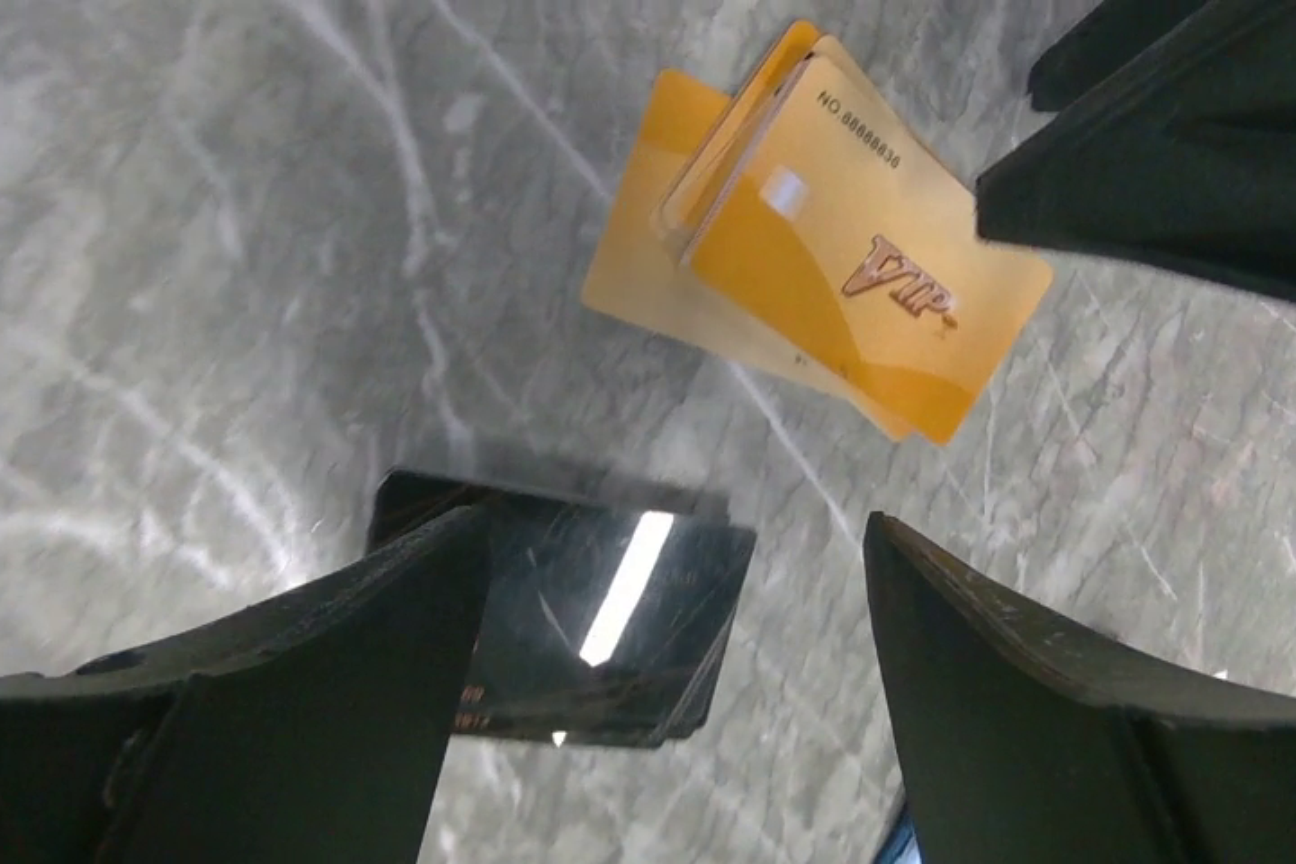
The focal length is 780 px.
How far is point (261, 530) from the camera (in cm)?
16.3
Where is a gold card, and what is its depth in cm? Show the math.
Location: (839, 247)
Edge pixels: (802, 350), (935, 161)
Span in the image = sqrt((935 - 802)^2 + (350 - 161)^2) = 231 px
Real span ≈ 5.3 cm
Distance = focal length * real span / span in the image = 780 * 5.3 / 231 = 17.9 cm
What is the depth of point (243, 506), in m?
0.160
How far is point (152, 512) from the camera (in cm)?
15.5
